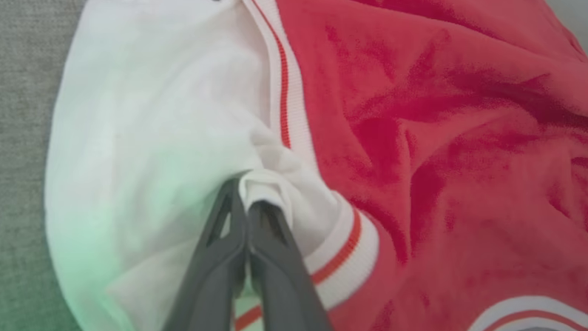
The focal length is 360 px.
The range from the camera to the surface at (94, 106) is 0.103 m.
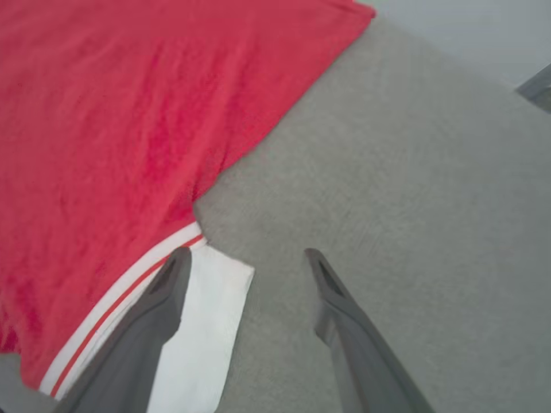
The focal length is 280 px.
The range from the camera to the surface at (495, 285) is 0.263 m.
